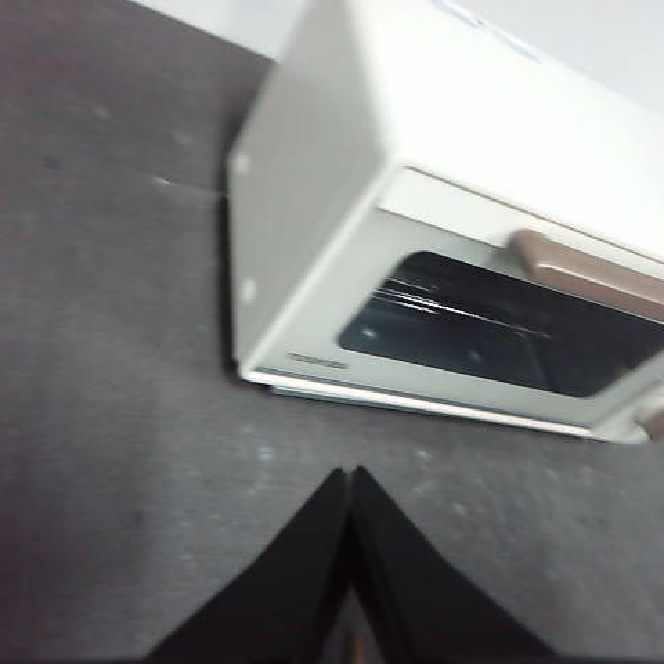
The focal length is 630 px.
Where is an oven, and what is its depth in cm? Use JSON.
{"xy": [479, 264], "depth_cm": 32.4}
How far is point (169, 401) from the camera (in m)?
0.38
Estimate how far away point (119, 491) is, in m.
0.33
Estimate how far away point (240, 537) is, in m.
0.34
